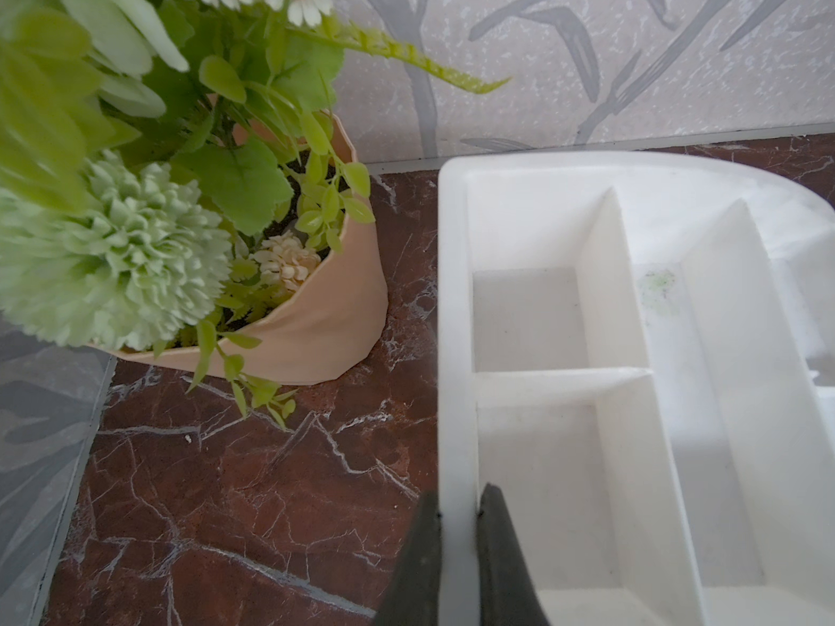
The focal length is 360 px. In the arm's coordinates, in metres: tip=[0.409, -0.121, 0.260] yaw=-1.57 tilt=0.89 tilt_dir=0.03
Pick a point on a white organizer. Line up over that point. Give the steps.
White organizer: pixel (683, 398)
Where the gripper would land: (463, 507)
Offset right in the image ≈ 0.094 m
Offset up in the image ≈ 0.036 m
Image right, in the arm's axes = (cos(yaw), sin(yaw)) = (cos(-1.57), sin(-1.57)) = (0.001, -1.000)
Image up, in the arm's axes = (-sin(yaw), cos(yaw)) = (1.000, 0.001)
Move = offset right × image right + offset up × image up = 0.094 × (0.001, -1.000) + 0.036 × (1.000, 0.001) = (0.036, -0.094) m
New position = tip + move = (0.409, -0.121) + (0.036, -0.094) = (0.445, -0.215) m
Length of the move = √(0.036² + (-0.094)²) = 0.101 m
Lined up before the move (within 0.02 m)? 0.101 ≥ 0.02, so no
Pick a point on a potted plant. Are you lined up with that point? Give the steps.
Potted plant: pixel (165, 230)
Where the gripper would land: (463, 507)
Offset right in the image ≈ -0.092 m
Offset up in the image ≈ 0.072 m
Image right, in the arm's axes = (cos(yaw), sin(yaw)) = (cos(-1.57), sin(-1.57)) = (0.001, -1.000)
Image up, in the arm's axes = (-sin(yaw), cos(yaw)) = (1.000, 0.001)
Move = offset right × image right + offset up × image up = -0.092 × (0.001, -1.000) + 0.072 × (1.000, 0.001) = (0.072, 0.092) m
New position = tip + move = (0.409, -0.121) + (0.072, 0.092) = (0.481, -0.029) m
Length of the move = √(0.072² + 0.092²) = 0.117 m
Lined up (within 0.02 m)? 0.117 ≥ 0.02, so no
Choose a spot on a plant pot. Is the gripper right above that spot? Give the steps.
Plant pot: pixel (317, 334)
Where the gripper would land: (463, 507)
Offset right in the image ≈ -0.104 m
Offset up in the image ≈ 0.090 m
Image right, in the arm's axes = (cos(yaw), sin(yaw)) = (cos(-1.57), sin(-1.57)) = (0.001, -1.000)
Image up, in the arm's axes = (-sin(yaw), cos(yaw)) = (1.000, 0.001)
Move = offset right × image right + offset up × image up = -0.104 × (0.001, -1.000) + 0.090 × (1.000, 0.001) = (0.090, 0.104) m
New position = tip + move = (0.409, -0.121) + (0.090, 0.104) = (0.499, -0.017) m
Length of the move = √(0.090² + 0.104²) = 0.138 m
Lined up (within 0.02 m)? 0.138 ≥ 0.02, so no
